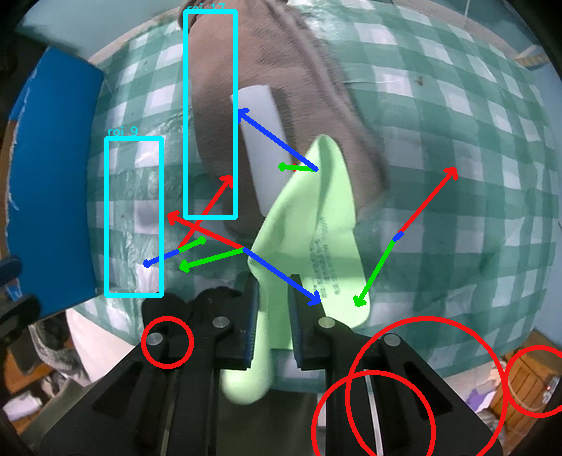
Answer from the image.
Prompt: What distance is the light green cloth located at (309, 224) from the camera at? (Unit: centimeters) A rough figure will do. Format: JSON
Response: {"value_cm": 12}

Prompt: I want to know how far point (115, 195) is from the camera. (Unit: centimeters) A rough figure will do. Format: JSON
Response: {"value_cm": 17}

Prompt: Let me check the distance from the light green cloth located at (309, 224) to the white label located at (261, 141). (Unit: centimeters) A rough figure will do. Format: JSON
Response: {"value_cm": 5}

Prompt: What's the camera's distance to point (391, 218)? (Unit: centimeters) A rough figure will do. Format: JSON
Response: {"value_cm": 13}

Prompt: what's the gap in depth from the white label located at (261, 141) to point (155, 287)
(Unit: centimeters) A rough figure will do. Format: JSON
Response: {"value_cm": 7}

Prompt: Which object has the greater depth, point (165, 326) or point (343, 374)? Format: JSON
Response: {"value": "point (165, 326)"}

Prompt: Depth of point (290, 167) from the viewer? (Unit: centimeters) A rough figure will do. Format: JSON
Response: {"value_cm": 10}

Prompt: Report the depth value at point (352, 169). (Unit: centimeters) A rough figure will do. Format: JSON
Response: {"value_cm": 11}

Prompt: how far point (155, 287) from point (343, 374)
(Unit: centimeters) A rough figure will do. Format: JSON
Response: {"value_cm": 17}

